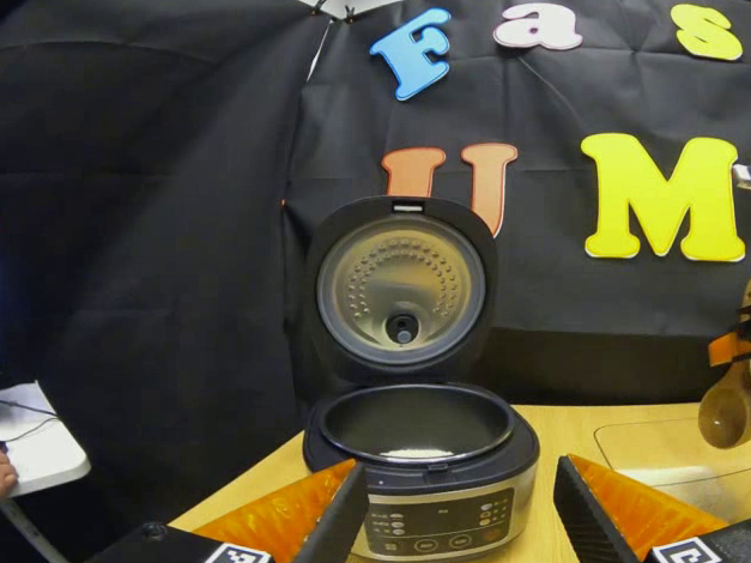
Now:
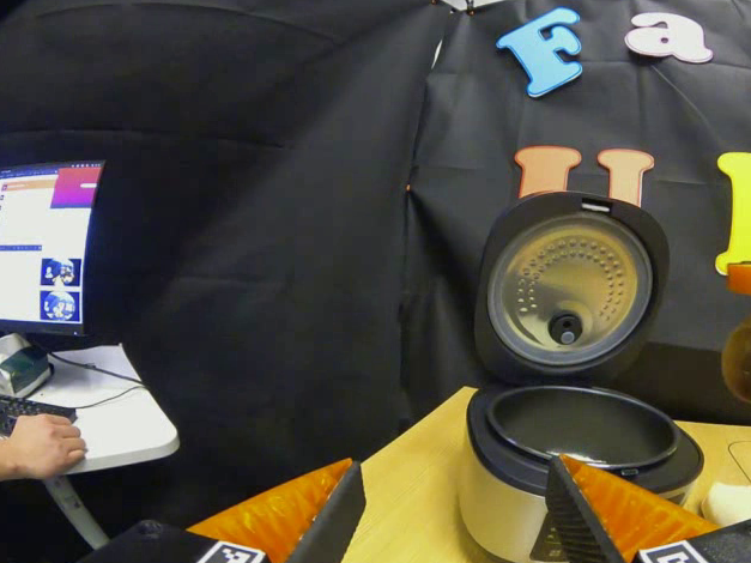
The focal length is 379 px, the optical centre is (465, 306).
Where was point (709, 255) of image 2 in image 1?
[578, 239]
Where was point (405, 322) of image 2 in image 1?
[291, 335]
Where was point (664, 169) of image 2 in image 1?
[528, 158]
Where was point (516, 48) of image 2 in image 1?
[388, 53]
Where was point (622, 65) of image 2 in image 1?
[489, 59]
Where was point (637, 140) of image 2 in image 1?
[502, 133]
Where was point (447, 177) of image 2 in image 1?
[319, 189]
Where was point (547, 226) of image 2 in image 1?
[365, 232]
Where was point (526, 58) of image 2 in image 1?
[396, 62]
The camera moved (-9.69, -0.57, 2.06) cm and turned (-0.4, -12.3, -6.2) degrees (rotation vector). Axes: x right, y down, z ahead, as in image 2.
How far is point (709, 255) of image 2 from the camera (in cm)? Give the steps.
In image 1: (578, 239)
Lens distortion: too large to triangulate
Depth by eye ≈ 63.4 cm
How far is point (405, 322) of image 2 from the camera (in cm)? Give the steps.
In image 1: (291, 335)
Lens distortion: too large to triangulate
Depth by eye ≈ 94.3 cm
